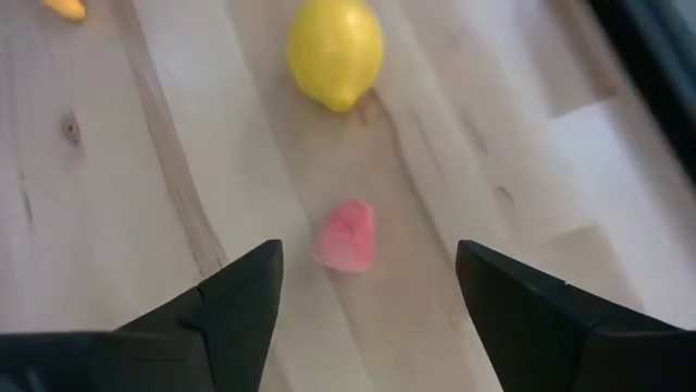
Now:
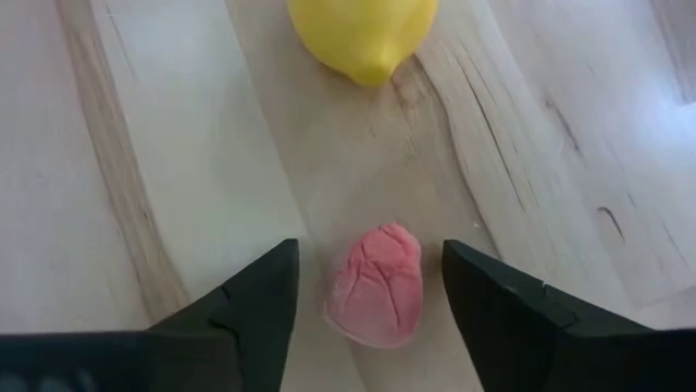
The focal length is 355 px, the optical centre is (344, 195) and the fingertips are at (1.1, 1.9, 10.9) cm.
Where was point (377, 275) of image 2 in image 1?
[346, 228]
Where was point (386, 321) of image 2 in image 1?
[351, 255]
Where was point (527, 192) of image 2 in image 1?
[450, 178]
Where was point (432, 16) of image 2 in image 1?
[379, 62]
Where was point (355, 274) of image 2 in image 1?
[332, 229]
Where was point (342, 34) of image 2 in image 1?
[320, 74]
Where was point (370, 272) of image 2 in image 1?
[342, 227]
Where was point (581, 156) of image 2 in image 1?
[486, 153]
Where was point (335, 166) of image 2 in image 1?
[319, 165]
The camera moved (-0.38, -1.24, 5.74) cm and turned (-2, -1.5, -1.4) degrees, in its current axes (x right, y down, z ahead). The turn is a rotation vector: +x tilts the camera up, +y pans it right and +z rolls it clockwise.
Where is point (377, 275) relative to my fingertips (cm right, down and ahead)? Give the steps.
Match in image 1: (346, 228)
Lens distortion: small
Corrected for the turn = (346, 228) rotated by (2, 1.5, 1.4) degrees = (355, 216)
Shift in y = 216 - 275 = -59 px
Pixels from centre = 216 - 195 = 21 px
Depth = (focal length × move down - pixels from centre × move ahead) / shift = (355 × (-1.24) - 21 × 5.74) / (-59) = (-440.2 - 120.54) / (-59) = -560.74 / (-59) = 9.5 cm
Right of the camera = (x - centre x) × depth / focal length = (377 - 344) × 9.5 / 355 = 0.9 cm
Down from the camera = (y - centre y) × depth / focal length = (275 - 195) × 9.5 / 355 = 2.1 cm
From the fingertips = (right, down, depth) - fingertips = (0.9, 2.1, 9.5) - (1.1, 1.9, 10.9) = (-0.2, 0.2, -1.4) cm
Between the fingers? yes
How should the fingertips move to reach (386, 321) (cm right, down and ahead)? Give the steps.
Match in image 1: (351, 255)
Lens distortion: small
Corrected for the turn = (351, 255) rotated by (2, 1.5, 1.4) degrees = (359, 243)
Shift in y = 243 - 321 = -78 px
Pixels from centre = 243 - 195 = 48 px
Depth = (focal length × move down - pixels from centre × move ahead) / shift = (355 × (-1.24) - 48 × 5.74) / (-78) = (-440.2 - 275.52) / (-78) = -715.72 / (-78) = 9.2 cm
Right of the camera = (x - centre x) × depth / focal length = (386 - 344) × 9.2 / 355 = 1.1 cm
Down from the camera = (y - centre y) × depth / focal length = (321 - 195) × 9.2 / 355 = 3.3 cm
From the fingertips = (right, down, depth) - fingertips = (1.1, 3.3, 9.2) - (1.1, 1.9, 10.9) = (0.0, 1.4, -1.7) cm
Between the fingers? yes
